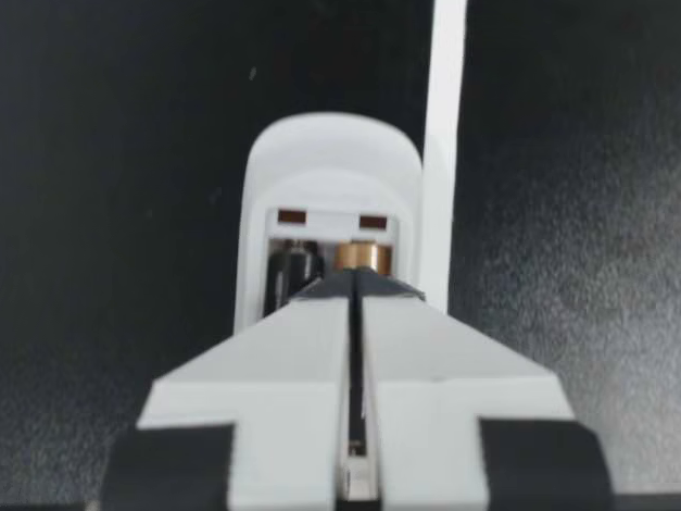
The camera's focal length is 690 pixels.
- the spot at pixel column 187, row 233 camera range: 0.192m
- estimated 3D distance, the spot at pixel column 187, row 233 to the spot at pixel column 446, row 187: 0.073m
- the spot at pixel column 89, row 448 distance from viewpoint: 0.185m
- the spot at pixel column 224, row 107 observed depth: 0.195m
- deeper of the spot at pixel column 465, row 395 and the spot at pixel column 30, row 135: The spot at pixel column 30, row 135
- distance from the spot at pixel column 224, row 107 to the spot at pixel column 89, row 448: 0.099m
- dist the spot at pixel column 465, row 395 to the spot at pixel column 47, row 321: 0.155m
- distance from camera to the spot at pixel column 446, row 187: 0.193m
